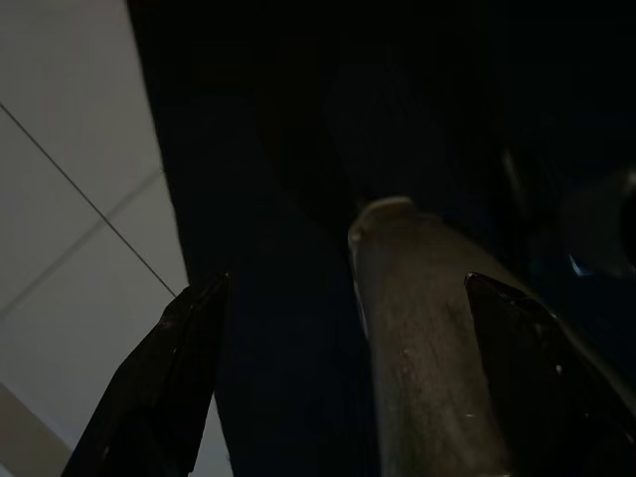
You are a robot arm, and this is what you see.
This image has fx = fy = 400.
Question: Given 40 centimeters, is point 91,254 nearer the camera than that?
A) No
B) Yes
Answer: A

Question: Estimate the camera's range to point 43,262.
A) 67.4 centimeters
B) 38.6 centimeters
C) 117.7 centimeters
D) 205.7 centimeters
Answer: A

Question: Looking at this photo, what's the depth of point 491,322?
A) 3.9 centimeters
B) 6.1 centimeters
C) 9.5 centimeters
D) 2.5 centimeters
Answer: C

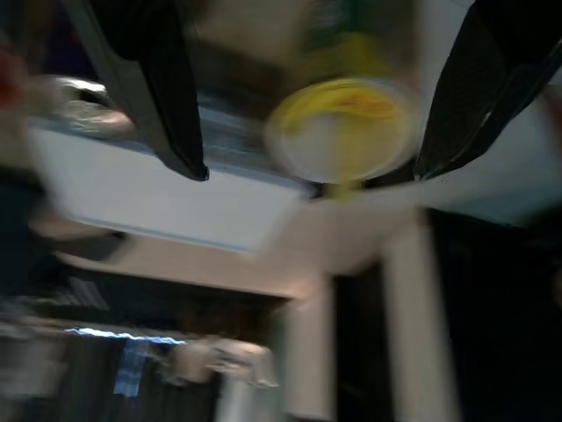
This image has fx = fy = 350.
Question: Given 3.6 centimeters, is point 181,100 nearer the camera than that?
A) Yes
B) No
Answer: B

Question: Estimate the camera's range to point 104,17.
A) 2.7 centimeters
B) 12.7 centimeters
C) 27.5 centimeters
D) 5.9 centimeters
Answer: D

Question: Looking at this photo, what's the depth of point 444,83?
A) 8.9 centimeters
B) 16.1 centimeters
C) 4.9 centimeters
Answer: A

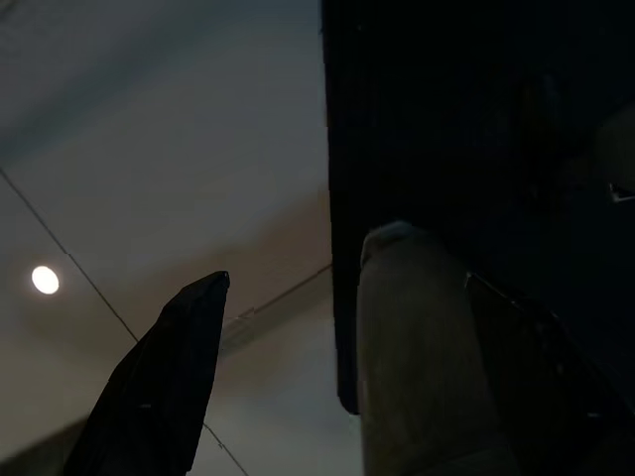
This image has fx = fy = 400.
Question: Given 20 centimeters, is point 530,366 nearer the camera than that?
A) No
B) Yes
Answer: B

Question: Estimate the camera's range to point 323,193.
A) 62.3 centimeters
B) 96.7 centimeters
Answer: A

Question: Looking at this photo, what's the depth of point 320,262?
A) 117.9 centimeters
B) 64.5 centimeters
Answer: B

